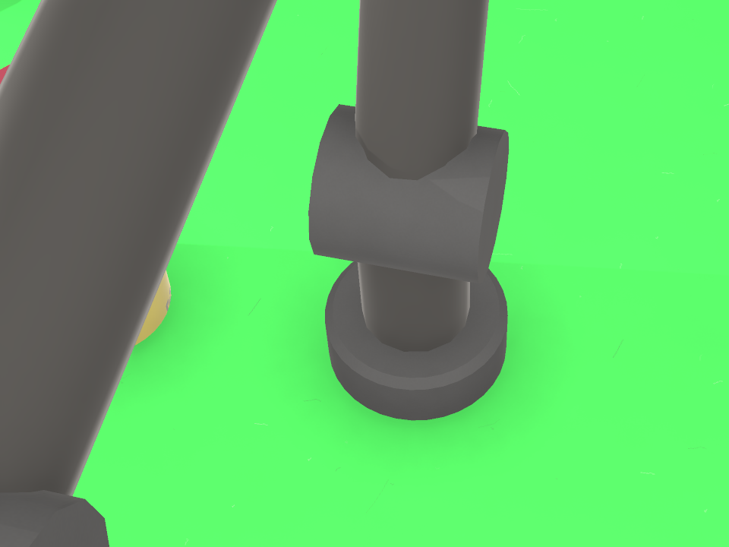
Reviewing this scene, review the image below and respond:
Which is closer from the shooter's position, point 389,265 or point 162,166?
point 162,166

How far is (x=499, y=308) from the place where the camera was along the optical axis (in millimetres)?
678

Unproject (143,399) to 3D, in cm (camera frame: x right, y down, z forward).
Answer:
(-10.7, 6.1, 70.0)

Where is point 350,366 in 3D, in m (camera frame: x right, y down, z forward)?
(-0.007, 0.043, 0.667)

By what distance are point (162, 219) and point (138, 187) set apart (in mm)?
10

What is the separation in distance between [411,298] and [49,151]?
0.340 m

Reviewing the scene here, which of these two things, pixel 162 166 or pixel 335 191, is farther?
pixel 335 191

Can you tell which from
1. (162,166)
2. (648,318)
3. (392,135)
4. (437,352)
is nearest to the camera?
(162,166)

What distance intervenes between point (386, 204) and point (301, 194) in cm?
19.4

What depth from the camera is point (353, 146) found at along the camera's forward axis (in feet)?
1.930

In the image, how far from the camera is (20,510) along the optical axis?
0.908 feet

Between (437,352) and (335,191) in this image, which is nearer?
(335,191)

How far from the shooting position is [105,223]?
305mm

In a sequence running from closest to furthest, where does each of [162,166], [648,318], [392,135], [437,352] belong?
[162,166] → [392,135] → [437,352] → [648,318]

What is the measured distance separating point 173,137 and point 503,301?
38.3 centimetres

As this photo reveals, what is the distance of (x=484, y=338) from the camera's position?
66.9cm

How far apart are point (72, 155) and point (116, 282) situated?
0.094ft

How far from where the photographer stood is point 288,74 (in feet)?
2.712

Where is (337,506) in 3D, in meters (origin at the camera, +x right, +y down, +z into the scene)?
(-0.012, 0.107, 0.660)

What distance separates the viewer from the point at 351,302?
2.246 ft

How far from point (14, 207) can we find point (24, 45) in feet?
0.152

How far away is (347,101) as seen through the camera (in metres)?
0.811

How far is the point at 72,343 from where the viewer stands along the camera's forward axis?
11.74 inches
